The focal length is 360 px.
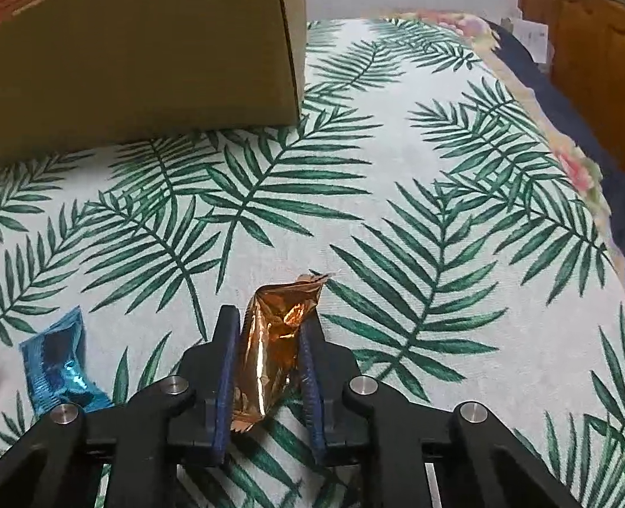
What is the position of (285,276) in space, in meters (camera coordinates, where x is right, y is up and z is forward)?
(-0.011, -0.009, 0.153)

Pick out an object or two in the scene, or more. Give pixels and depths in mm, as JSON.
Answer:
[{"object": "copper foil snack packet", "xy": [275, 345], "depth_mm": 108}, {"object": "palm-leaf cloth", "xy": [451, 198], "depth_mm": 173}]

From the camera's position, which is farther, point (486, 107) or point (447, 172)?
point (486, 107)

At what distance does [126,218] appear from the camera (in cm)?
18.2

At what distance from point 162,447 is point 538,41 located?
2.04 metres

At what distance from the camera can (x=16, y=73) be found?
0.546ft

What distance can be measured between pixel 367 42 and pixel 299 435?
33.3cm

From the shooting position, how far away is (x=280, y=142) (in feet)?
0.69

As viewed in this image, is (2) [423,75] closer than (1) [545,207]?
No

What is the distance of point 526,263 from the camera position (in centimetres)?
14.6

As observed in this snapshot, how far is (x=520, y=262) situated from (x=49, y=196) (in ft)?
0.94

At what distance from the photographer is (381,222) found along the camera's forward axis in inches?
6.60

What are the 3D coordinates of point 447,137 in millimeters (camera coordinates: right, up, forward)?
(83, 68, 202)

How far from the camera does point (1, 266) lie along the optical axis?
164 millimetres

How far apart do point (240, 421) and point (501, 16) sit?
2.36 m

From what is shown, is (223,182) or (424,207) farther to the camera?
(223,182)

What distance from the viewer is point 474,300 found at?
5.46 inches

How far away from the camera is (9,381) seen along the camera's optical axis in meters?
0.12
